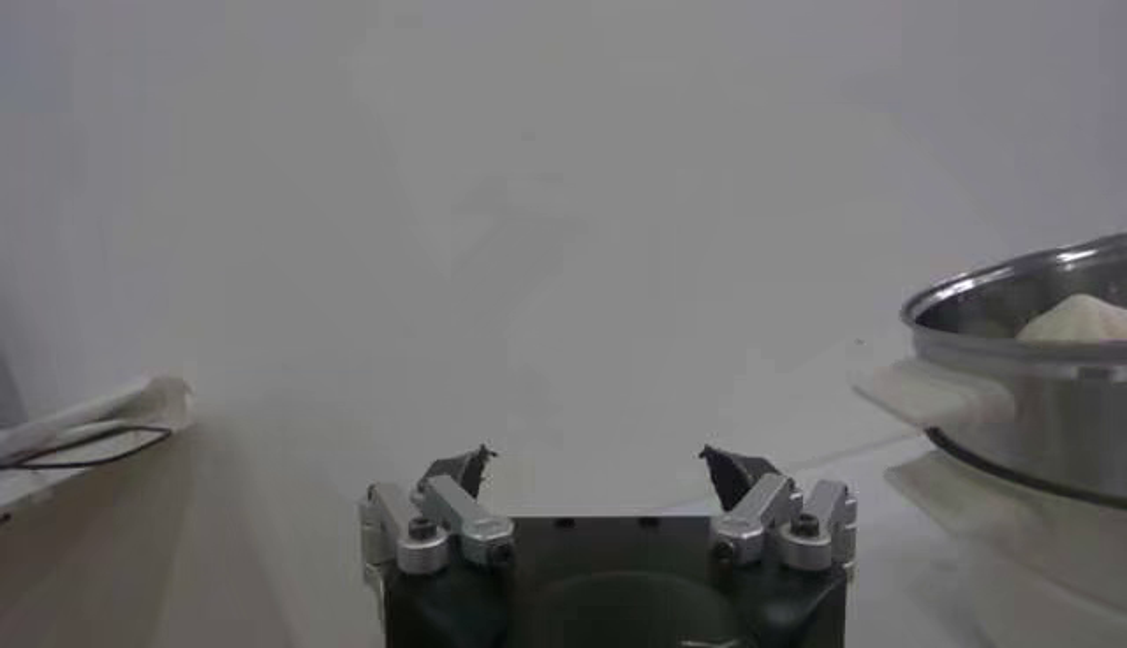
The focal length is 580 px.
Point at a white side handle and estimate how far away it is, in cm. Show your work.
Position in the image: (934, 397)
Opposite edges: (863, 379), (1012, 420)
Span in the image = sqrt((1012 - 863)^2 + (420 - 379)^2) = 155 px
Physical span ≈ 8.1 cm
Distance from the camera = focal length * physical span / span in the image = 580 * 8.1 / 155 = 30.3 cm
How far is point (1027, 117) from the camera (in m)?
0.641
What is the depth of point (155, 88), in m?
0.591
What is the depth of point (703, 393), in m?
0.680
